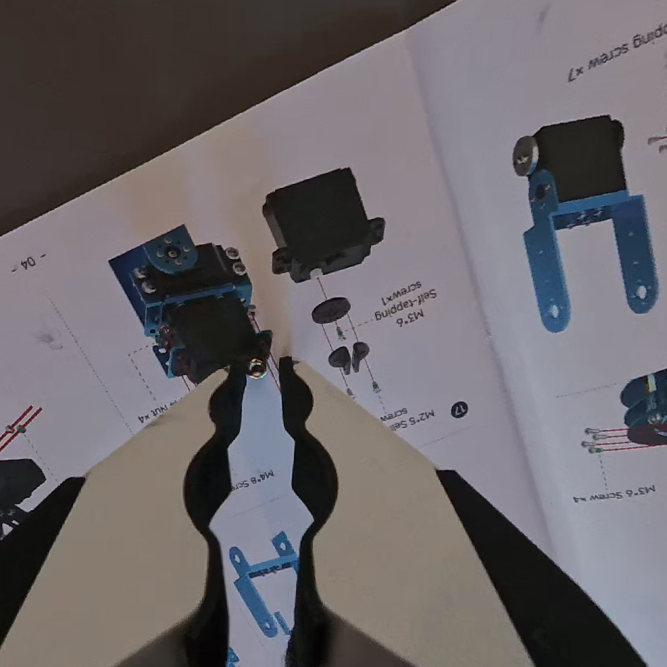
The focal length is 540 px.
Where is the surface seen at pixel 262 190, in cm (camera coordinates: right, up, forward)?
(-1.9, 3.3, 14.0)

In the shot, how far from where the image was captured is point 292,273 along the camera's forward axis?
0.147 metres

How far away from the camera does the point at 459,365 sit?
0.525 ft

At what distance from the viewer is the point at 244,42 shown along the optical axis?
135mm

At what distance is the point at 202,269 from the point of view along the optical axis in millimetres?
144

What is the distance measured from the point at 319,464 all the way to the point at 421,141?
0.087 m

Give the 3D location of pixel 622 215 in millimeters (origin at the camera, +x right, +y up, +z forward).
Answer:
(67, 26, 147)

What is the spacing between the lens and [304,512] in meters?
0.166

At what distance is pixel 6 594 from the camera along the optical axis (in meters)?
0.064

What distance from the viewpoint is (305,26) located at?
0.136 meters

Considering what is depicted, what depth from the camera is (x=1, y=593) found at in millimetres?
64

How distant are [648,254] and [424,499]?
9.8 cm

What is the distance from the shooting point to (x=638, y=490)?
0.169 m

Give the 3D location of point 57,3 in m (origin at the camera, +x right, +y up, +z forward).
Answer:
(-0.062, 0.071, 0.126)
